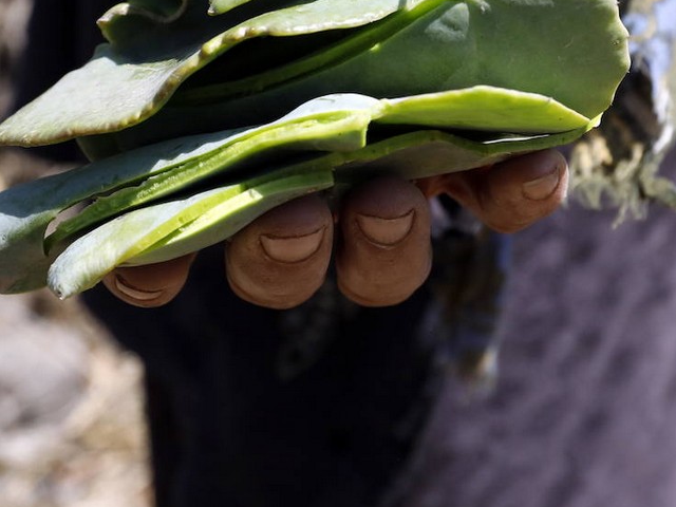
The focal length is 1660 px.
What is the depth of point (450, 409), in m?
0.516
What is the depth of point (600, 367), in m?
0.545
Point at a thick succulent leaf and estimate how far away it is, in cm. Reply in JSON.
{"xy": [264, 194], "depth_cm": 33.6}
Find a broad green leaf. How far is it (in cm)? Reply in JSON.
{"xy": [204, 39], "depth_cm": 36.1}
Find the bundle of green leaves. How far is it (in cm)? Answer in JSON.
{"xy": [306, 66], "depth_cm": 35.2}
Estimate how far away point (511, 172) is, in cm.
37.8
